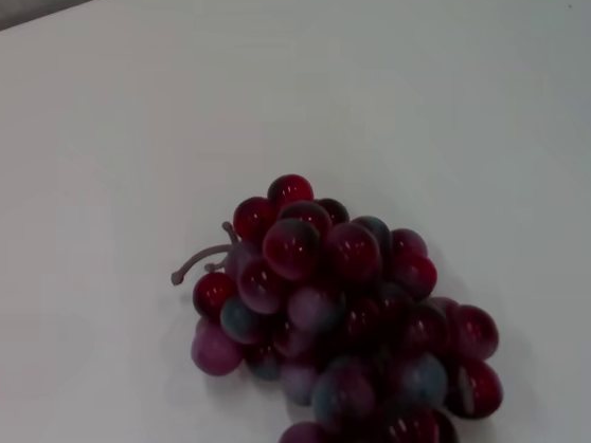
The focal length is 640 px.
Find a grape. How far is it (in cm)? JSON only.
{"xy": [215, 353], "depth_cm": 19.7}
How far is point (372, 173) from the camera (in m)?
0.262
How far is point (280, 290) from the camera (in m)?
0.177
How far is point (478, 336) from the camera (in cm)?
18.1
